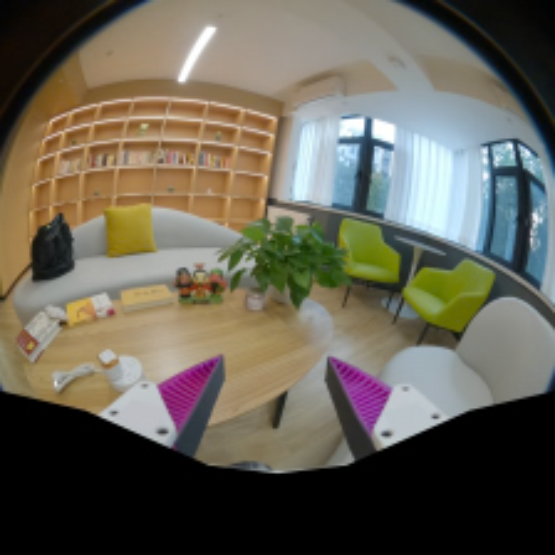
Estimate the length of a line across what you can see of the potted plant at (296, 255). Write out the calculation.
Actual span: about 27.2 cm
Edge pixels: (263, 289), (321, 231)
Apparent span = sqrt((321 - 263)^2 + (289 - 231)^2) = 82 px
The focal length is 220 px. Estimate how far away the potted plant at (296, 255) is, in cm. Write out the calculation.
Depth = focal length * actual span / apparent span = 220 * 27.2 / 82 = 73.0 cm
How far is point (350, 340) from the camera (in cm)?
148.9
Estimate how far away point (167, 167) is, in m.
2.31
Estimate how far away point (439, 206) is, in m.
2.29
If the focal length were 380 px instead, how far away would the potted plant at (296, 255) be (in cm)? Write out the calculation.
Depth = focal length * actual span / apparent span = 380 * 27.2 / 82 = 126.0 cm
